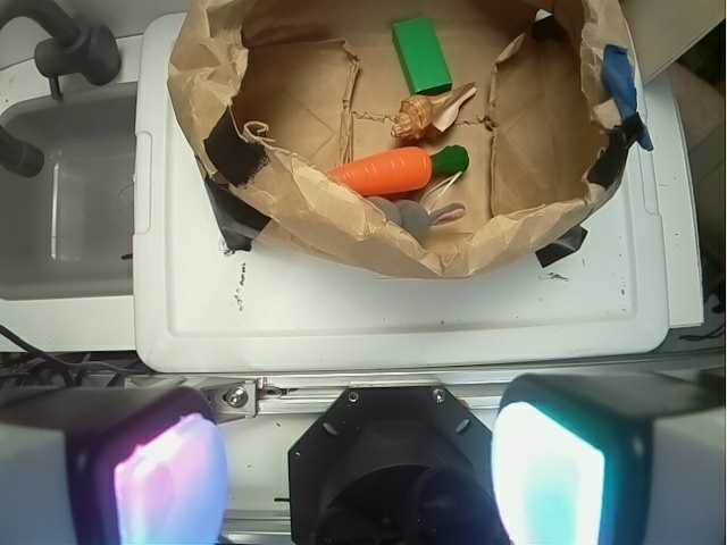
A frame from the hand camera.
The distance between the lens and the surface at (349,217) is 16.2 centimeters.
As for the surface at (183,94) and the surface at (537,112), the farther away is the surface at (537,112).
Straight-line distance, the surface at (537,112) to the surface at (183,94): 25.4 centimeters.
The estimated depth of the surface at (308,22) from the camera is 28.6 centimeters.
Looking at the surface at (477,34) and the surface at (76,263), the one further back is the surface at (76,263).
